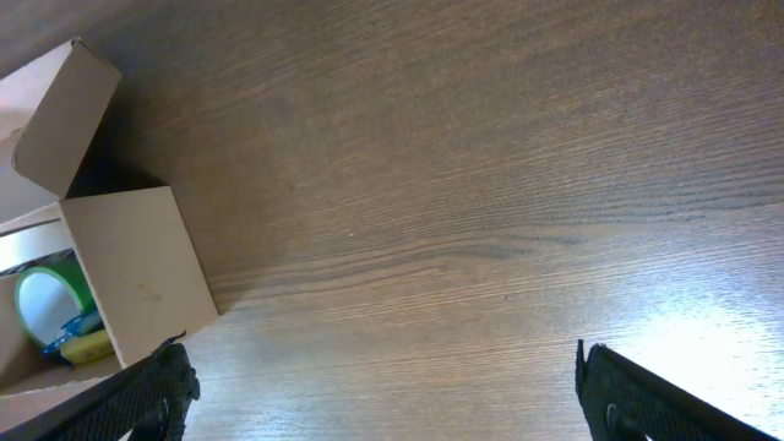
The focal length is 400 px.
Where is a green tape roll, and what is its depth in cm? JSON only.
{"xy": [53, 288], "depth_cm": 36.6}
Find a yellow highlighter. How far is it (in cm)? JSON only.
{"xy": [82, 349], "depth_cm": 35.7}
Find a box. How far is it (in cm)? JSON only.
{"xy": [120, 228], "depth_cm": 31.2}
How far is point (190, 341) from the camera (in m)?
0.401
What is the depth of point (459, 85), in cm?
28.4
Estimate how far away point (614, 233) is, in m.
0.275
